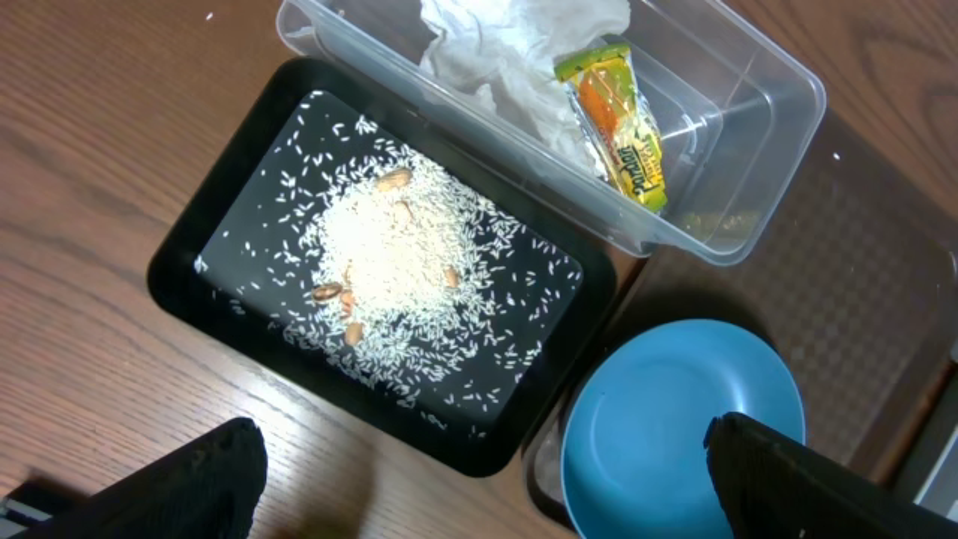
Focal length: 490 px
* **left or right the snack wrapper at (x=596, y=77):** right
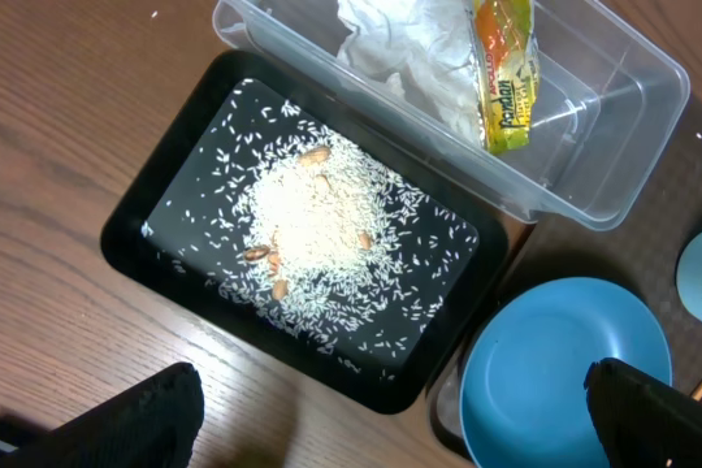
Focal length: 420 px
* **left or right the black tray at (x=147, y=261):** left
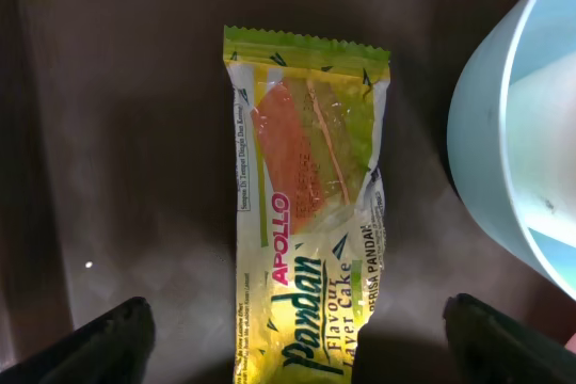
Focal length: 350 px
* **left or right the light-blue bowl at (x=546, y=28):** right
